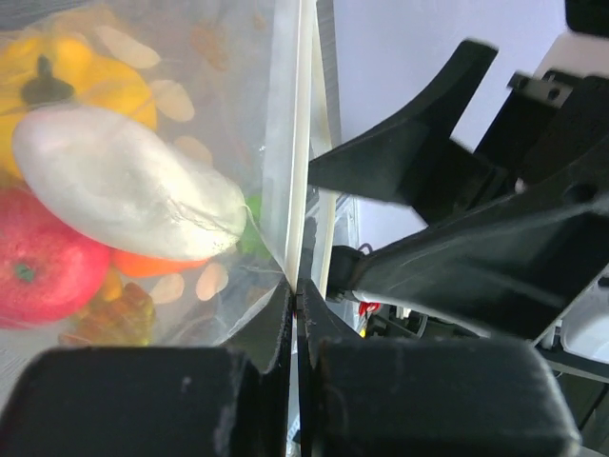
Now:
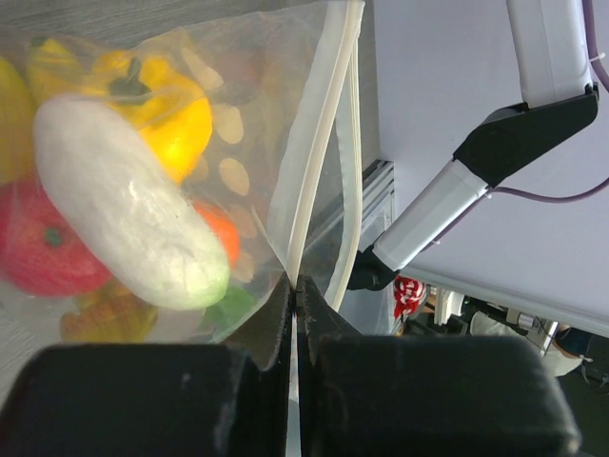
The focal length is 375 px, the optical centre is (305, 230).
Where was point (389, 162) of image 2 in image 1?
hidden
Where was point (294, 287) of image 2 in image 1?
on the gripper
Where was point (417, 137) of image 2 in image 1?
hidden
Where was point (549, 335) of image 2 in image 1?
hidden
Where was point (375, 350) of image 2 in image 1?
on the gripper
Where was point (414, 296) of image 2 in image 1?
hidden
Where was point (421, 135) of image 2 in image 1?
hidden
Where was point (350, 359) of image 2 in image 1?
on the gripper
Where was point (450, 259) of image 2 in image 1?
hidden
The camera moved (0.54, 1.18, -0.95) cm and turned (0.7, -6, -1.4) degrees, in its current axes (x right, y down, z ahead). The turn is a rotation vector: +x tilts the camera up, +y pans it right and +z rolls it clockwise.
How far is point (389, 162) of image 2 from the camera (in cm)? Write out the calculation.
In image 1: hidden, so can't triangulate
Depth ≈ 83.9 cm
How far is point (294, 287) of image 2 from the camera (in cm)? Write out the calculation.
In image 1: it moves with the camera, so can't triangulate
Depth ≈ 12.7 cm
